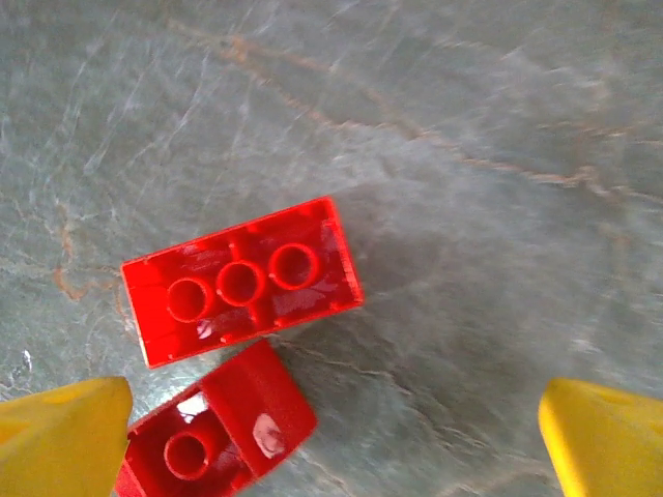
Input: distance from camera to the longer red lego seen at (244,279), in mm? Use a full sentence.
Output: The longer red lego seen at (244,279) sits 117 mm from the camera.
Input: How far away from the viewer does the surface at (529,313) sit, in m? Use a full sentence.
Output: The camera is separated from the surface at (529,313) by 0.13 m.
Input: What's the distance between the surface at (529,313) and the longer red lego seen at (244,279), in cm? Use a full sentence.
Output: A straight line from the surface at (529,313) to the longer red lego seen at (244,279) would be 9 cm long.
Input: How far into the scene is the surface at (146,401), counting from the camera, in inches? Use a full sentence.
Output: The camera sees the surface at (146,401) at a depth of 5 in.
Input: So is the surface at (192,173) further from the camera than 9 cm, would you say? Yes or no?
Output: yes
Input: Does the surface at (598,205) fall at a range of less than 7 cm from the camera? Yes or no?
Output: no
